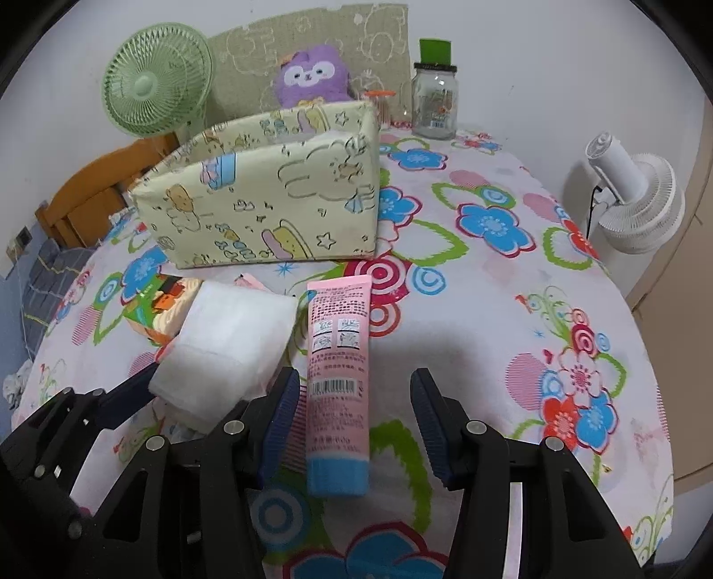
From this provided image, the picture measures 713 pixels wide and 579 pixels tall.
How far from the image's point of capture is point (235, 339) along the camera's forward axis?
0.132 m

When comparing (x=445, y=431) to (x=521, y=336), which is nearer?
(x=445, y=431)

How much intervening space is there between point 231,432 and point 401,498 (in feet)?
0.306

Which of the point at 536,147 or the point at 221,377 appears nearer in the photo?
the point at 221,377

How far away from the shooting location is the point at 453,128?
0.381 meters

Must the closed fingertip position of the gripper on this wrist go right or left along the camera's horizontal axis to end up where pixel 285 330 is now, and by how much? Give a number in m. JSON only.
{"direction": "left", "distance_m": 0.038}

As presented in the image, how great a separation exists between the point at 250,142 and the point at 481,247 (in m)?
0.272

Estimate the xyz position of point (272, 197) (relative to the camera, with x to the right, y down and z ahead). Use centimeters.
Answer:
(-5.4, -7.1, 16.6)

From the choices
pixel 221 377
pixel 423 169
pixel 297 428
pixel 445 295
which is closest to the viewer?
pixel 221 377

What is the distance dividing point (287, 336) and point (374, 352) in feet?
0.175

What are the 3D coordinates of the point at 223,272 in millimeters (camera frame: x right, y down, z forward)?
(-116, -29, 222)

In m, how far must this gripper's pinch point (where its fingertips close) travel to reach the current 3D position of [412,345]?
0.050

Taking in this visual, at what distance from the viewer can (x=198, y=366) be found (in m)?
0.120

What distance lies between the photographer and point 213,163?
0.473 feet

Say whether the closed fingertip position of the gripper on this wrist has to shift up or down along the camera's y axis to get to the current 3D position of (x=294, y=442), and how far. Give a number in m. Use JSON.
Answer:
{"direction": "down", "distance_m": 0.038}

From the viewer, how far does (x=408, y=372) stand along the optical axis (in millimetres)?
153

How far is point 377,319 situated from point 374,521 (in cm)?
12.2

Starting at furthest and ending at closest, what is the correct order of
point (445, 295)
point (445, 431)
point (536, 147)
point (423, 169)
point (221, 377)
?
point (536, 147), point (423, 169), point (445, 295), point (221, 377), point (445, 431)

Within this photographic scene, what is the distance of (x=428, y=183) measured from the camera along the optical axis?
0.947 feet

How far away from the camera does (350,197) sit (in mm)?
165

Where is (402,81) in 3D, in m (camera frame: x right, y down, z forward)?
(0.098, -0.456, 0.415)

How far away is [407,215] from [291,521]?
0.840 ft

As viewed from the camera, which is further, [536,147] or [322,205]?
[536,147]

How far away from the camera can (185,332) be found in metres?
0.136

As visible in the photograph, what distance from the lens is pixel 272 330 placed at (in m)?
0.140

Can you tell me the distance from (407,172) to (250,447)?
1.095 feet

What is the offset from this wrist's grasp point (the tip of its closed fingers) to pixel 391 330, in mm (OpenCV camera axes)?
(22, -20, 43)
